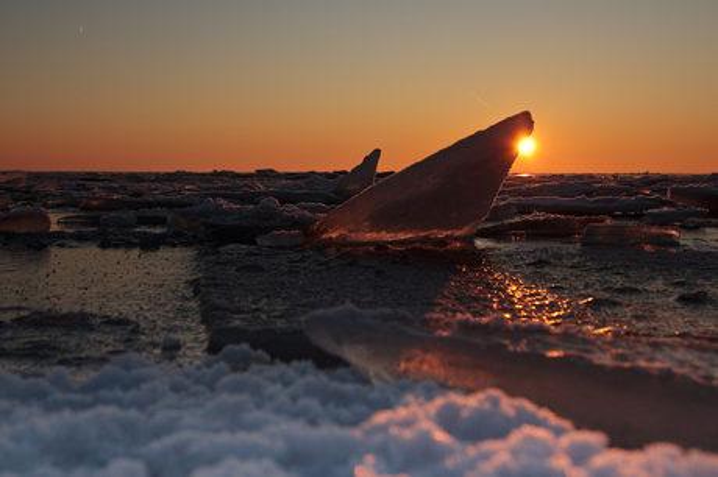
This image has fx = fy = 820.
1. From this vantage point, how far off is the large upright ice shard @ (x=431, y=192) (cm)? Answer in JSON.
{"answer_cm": 232.9}
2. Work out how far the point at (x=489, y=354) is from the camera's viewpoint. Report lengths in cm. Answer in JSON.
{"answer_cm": 132.4}
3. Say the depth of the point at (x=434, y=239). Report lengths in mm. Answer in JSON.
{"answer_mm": 2564}
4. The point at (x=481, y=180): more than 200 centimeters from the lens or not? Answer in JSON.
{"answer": true}
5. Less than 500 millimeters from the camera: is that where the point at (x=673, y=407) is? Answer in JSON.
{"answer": false}
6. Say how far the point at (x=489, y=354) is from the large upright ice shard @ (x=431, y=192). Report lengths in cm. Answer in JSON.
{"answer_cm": 105.4}
